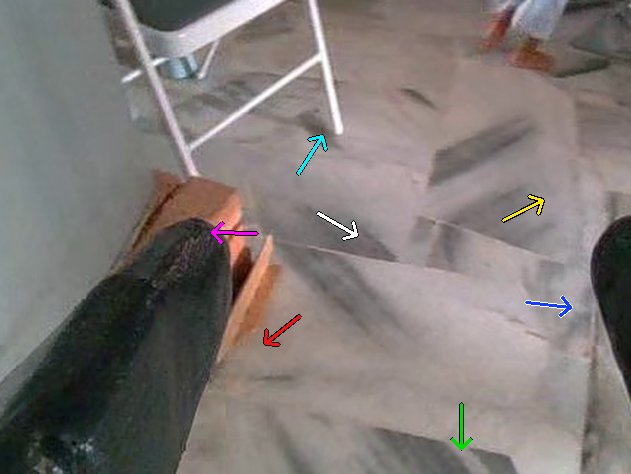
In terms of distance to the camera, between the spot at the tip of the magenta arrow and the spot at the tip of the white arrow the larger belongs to the spot at the tip of the white arrow.
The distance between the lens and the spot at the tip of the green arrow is 82.9 cm.
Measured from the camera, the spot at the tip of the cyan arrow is 130.8 cm away.
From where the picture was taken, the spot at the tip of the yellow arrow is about 115.8 cm away.
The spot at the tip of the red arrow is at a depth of 95.1 cm.
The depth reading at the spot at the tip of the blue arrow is 97.9 cm.
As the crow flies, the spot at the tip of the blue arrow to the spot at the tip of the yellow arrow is 26.4 cm.
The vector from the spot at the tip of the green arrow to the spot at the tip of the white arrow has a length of 42.6 cm.
